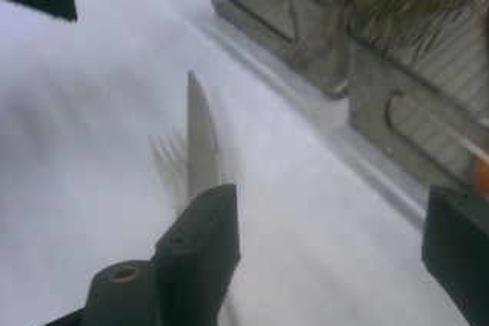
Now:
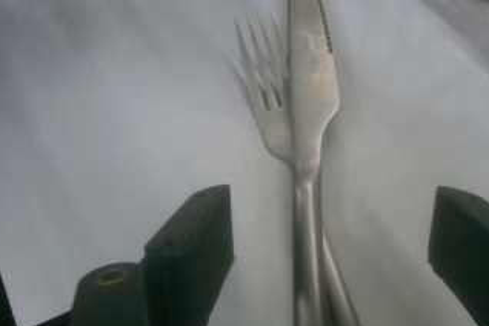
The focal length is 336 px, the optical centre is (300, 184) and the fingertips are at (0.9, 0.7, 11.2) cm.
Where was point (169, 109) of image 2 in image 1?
[107, 199]
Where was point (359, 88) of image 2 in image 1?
[243, 171]
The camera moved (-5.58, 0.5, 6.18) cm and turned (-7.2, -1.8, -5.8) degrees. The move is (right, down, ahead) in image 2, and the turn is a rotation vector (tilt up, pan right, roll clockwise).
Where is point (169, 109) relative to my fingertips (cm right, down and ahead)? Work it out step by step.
Match in image 1: (107, 199)
Lens distortion: small
Without the rotation = (107, 199) rotated by (7.2, 1.8, 5.8) degrees = (121, 138)
Parallax in x = 121 - 169 = -48 px
Pixels from centre = 121 - 300 = -179 px
Depth = (focal length * move right - pixels from centre * move ahead) / parallax = (336 * (-5.58) - (-179) * 6.18) / (-48) = (-1874.88 - (-1106.22)) / (-48) = -768.66 / (-48) = 16.0 cm
Right of the camera = (x - centre x) * depth / focal length = (169 - 300) * 16.0 / 336 = -6.2 cm
Down from the camera = (y - centre y) * depth / focal length = (109 - 184) * 16.0 / 336 = -3.6 cm
From the fingertips = (right, down, depth) - fingertips = (-6.2, -3.6, 16.0) - (0.9, 0.7, 11.2) = (-7.1, -4.3, 4.8) cm
Is that point where the fingertips would close? no
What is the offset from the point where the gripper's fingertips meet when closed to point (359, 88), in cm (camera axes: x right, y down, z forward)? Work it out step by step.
Match in image 1: (243, 171)
Lens distortion: small
Without the rotation = (243, 171) rotated by (7.2, 1.8, 5.8) degrees = (257, 123)
Parallax in x = 257 - 359 = -102 px
Pixels from centre = 257 - 300 = -43 px
Depth = (focal length * move right - pixels from centre * move ahead) / parallax = (336 * (-5.58) - (-43) * 6.18) / (-102) = (-1874.88 - (-265.74)) / (-102) = -1609.14 / (-102) = 15.8 cm
Right of the camera = (x - centre x) * depth / focal length = (359 - 300) * 15.8 / 336 = 2.8 cm
Down from the camera = (y - centre y) * depth / focal length = (88 - 184) * 15.8 / 336 = -4.5 cm
From the fingertips = (right, down, depth) - fingertips = (2.8, -4.5, 15.8) - (0.9, 0.7, 11.2) = (1.9, -5.2, 4.6) cm
Is that point where the fingertips would close? no
